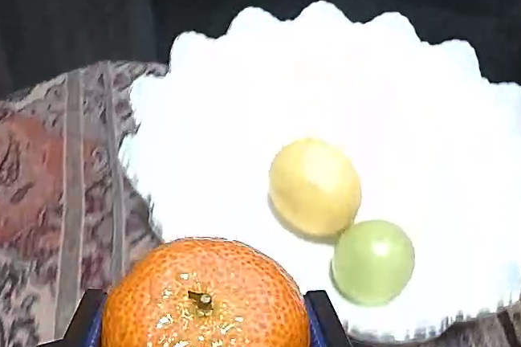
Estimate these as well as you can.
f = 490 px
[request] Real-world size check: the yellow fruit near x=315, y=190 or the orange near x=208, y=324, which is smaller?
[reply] The orange
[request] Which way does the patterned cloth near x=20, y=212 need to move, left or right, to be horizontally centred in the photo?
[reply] Right
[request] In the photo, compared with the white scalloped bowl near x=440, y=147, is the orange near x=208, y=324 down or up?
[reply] Down
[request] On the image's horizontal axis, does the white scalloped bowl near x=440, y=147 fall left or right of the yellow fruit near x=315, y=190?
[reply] Right
